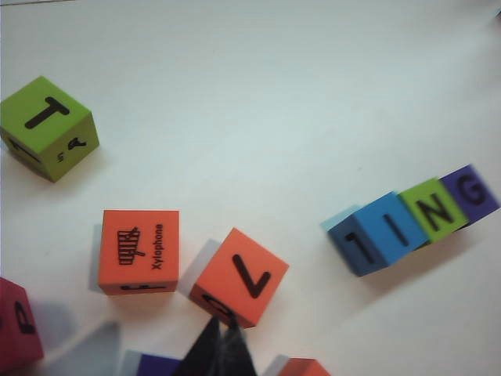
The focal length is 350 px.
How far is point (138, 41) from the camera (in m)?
0.378
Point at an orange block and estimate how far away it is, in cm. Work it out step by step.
Position in the image: (139, 239)
Edge pixels: (101, 252), (178, 253)
Size in the image = √((178 − 101)² + (253 − 252)²) = 77 px
Physical size ≈ 5.0 cm
Depth = focal length × physical size / size in the image = 350 × 5.0 / 77 = 22.7 cm
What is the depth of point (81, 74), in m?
0.345
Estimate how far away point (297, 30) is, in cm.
45.1
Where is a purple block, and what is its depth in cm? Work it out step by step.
Position in the image: (463, 183)
Edge pixels: (457, 170), (484, 216)
Size in the image = √((484 − 457)² + (216 − 170)²) = 53 px
Physical size ≈ 4.9 cm
Depth = focal length × physical size / size in the image = 350 × 4.9 / 53 = 32.4 cm
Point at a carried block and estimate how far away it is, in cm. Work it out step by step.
Position in the image: (48, 128)
Edge pixels: (23, 159), (70, 96)
Size in the image = √((70 − 23)² + (159 − 96)²) = 79 px
Physical size ≈ 6.3 cm
Depth = focal length × physical size / size in the image = 350 × 6.3 / 79 = 27.9 cm
